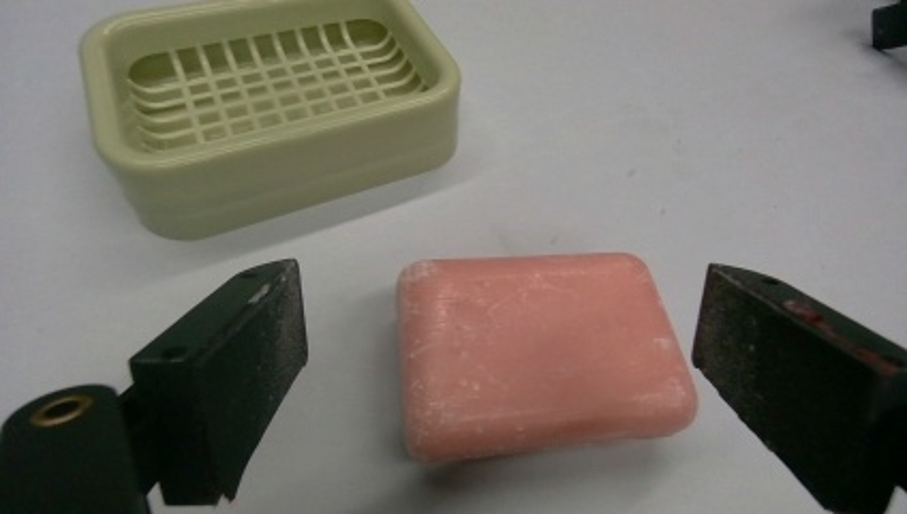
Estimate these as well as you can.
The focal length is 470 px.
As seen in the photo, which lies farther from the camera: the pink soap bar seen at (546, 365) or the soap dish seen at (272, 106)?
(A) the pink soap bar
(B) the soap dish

(B)

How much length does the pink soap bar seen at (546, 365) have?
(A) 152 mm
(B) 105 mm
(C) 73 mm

(C)

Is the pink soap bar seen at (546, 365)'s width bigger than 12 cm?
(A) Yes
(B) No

(B)

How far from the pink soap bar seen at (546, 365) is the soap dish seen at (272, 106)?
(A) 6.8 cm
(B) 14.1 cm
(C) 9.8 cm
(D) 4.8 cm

(B)

